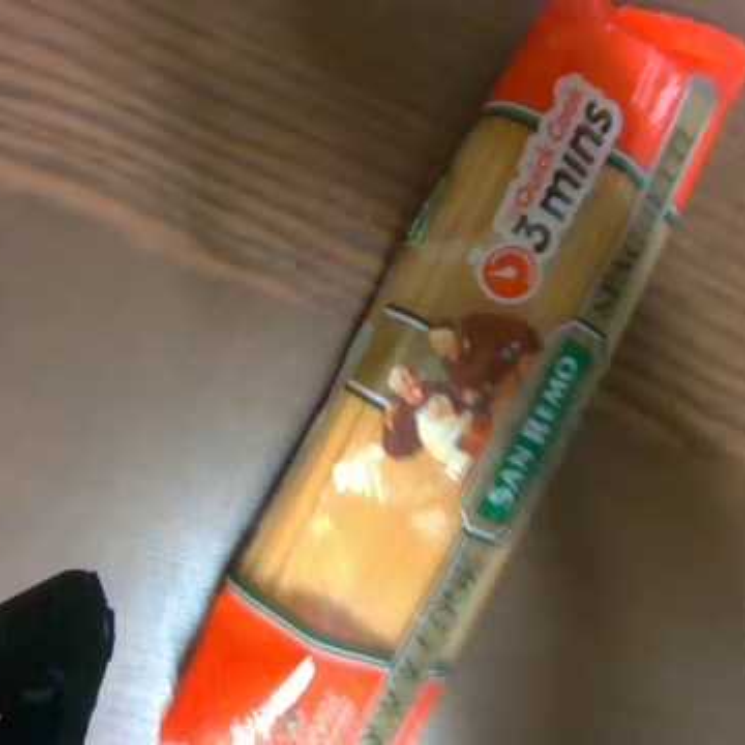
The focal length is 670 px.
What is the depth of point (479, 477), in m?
0.225
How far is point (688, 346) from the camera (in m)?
0.275
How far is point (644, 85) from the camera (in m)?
0.217
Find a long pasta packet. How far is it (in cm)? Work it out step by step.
Pixel: (361, 576)
Endpoints: (354, 340), (562, 447)
Apparent span = √((562 − 354)² + (447 − 340)²) = 234 px
True span ≈ 8.1 cm
Distance from the camera = focal length × true span / apparent span = 670 × 8.1 / 234 = 23.2 cm
